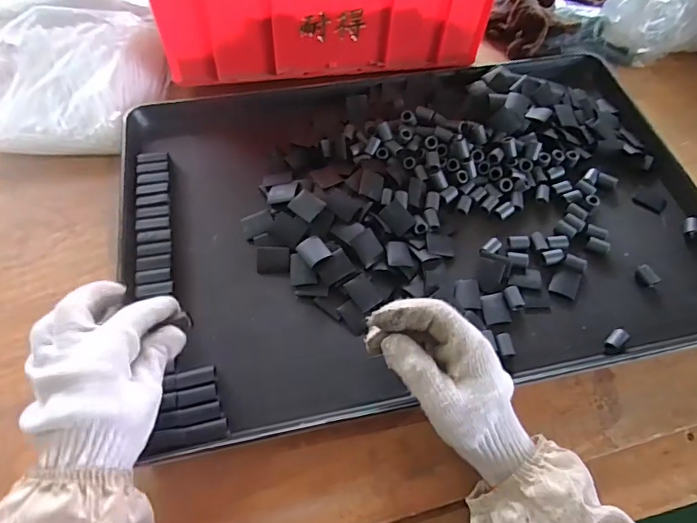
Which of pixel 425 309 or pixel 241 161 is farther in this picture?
pixel 241 161

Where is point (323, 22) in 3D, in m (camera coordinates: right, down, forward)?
(-0.029, -0.278, 0.583)

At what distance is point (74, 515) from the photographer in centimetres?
29.0

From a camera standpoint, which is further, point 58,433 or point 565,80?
point 565,80

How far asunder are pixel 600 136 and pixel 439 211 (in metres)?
0.225

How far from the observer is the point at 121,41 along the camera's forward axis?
0.600 m

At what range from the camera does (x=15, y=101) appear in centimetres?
56.6

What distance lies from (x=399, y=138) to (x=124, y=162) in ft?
0.967

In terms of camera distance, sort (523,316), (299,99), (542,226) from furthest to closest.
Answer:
1. (299,99)
2. (542,226)
3. (523,316)

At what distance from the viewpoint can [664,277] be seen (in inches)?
19.30

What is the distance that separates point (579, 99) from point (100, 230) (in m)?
0.574

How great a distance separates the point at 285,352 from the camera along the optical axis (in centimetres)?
45.3

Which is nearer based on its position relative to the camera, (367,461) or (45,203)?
(367,461)

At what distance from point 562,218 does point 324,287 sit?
264 mm

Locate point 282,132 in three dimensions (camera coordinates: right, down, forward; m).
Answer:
(-0.078, -0.152, 0.591)

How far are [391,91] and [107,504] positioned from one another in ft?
1.693

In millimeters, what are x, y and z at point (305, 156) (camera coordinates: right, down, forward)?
(-46, -113, 542)

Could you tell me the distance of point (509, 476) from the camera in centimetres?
34.4

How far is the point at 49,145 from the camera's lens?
0.562m

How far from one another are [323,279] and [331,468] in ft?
0.547

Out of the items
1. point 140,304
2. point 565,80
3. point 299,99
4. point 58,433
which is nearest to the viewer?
point 58,433

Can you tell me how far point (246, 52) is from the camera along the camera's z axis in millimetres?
590

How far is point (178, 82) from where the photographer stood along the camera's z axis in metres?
0.612
